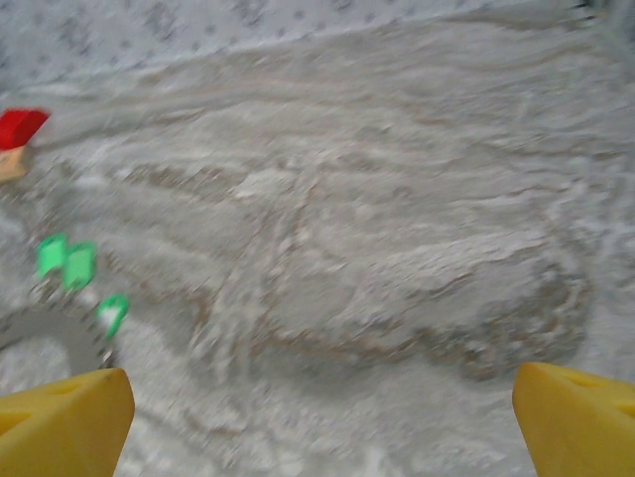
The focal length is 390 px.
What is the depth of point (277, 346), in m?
0.25
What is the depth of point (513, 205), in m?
0.29
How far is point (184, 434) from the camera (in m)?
0.23
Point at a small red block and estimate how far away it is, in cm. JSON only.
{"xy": [18, 123], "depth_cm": 42.2}
